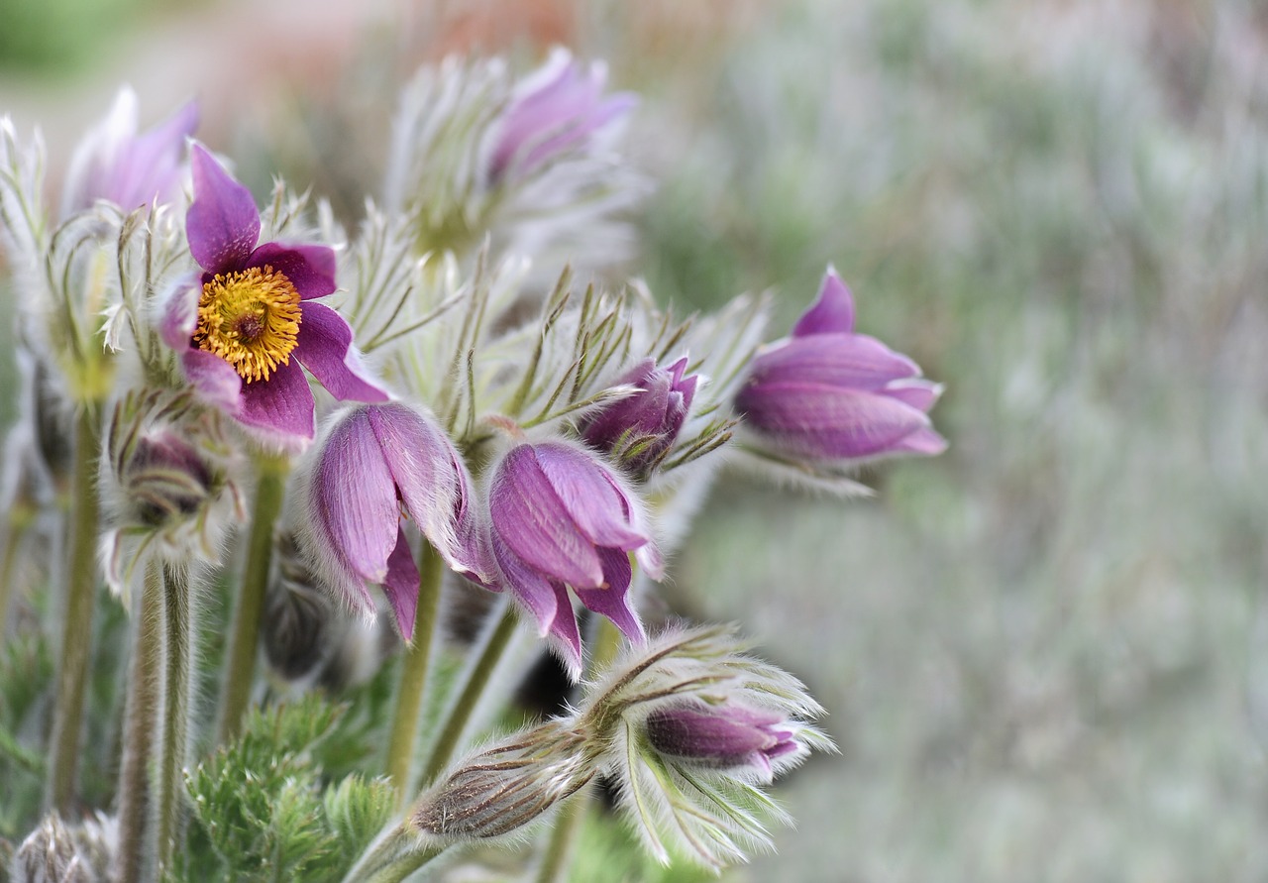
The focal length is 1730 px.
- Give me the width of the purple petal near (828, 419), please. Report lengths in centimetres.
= 1.4
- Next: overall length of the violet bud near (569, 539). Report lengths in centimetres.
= 3.8
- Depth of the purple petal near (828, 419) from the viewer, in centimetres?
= 34.0
